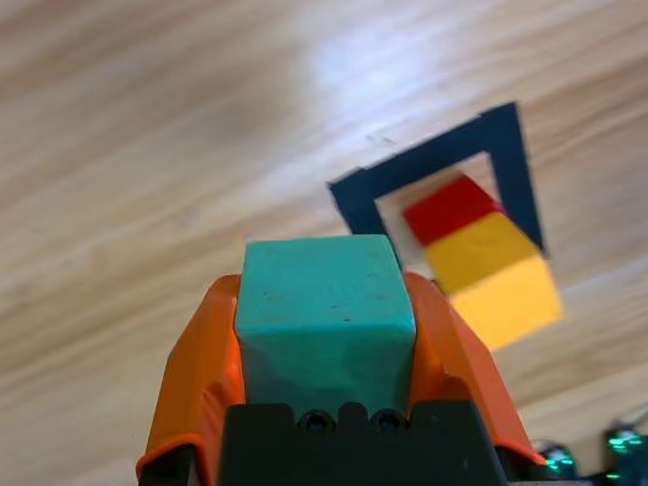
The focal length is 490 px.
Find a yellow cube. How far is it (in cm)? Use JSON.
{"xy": [490, 269], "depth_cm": 19.9}
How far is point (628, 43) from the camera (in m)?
0.230
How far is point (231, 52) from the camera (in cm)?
22.1
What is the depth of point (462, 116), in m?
0.243
